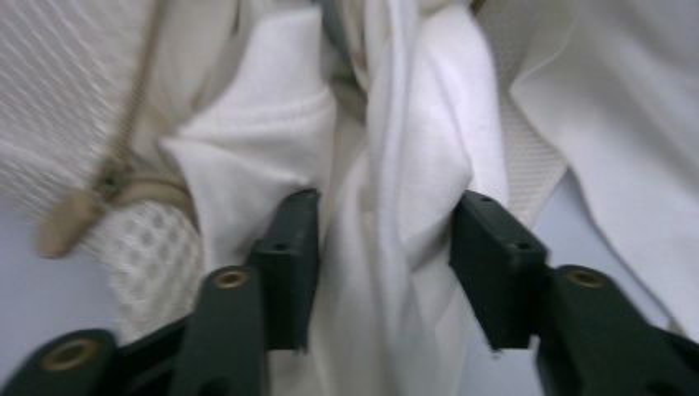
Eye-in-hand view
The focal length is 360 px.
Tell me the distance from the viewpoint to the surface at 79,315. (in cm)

The depth is 12.5 cm.

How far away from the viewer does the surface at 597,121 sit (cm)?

Roughly 17.9 cm from the viewpoint.

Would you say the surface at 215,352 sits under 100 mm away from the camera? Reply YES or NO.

YES

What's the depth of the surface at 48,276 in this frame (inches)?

I'd estimate 5.1 in.

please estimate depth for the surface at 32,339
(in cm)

Its depth is about 11.7 cm.

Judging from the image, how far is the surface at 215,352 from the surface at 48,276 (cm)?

My estimate is 11.5 cm.

